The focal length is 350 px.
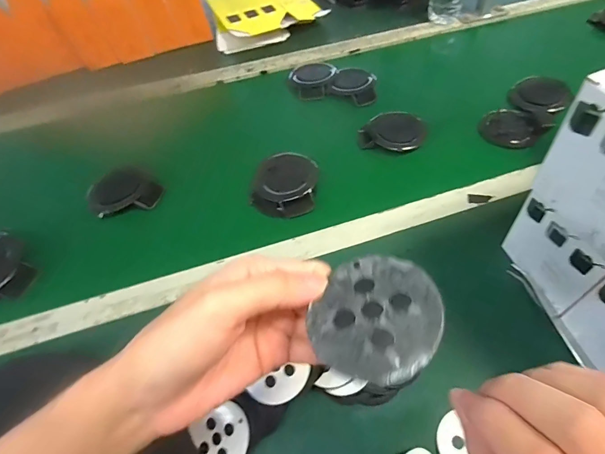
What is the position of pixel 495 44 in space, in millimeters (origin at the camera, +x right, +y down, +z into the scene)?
(431, -405, 733)

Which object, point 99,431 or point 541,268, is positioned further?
point 541,268

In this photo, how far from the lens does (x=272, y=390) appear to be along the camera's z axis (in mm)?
316

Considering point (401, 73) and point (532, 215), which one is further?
point (401, 73)

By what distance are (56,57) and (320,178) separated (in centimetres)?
56.8

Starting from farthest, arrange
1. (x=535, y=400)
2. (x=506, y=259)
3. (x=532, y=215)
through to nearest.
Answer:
(x=506, y=259) > (x=532, y=215) > (x=535, y=400)

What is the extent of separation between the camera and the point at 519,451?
107 millimetres

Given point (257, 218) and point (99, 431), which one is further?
point (257, 218)

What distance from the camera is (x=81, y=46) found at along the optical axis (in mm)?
720

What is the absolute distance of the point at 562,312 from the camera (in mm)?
323

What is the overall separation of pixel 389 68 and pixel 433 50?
0.343 feet

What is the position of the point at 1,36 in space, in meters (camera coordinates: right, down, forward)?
(-0.526, -0.338, 0.685)

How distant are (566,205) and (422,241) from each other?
16.3 cm

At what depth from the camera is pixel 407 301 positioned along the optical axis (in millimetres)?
157

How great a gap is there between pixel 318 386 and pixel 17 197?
2.525 feet

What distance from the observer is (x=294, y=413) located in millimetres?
327

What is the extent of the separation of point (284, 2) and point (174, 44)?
249mm

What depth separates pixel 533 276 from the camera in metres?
0.346

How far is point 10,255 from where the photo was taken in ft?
1.510

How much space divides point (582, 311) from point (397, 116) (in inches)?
15.08

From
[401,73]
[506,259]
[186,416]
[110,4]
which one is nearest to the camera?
[186,416]

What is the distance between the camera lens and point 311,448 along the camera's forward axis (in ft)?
1.037

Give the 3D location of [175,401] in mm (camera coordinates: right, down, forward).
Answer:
(-56, 79, 165)
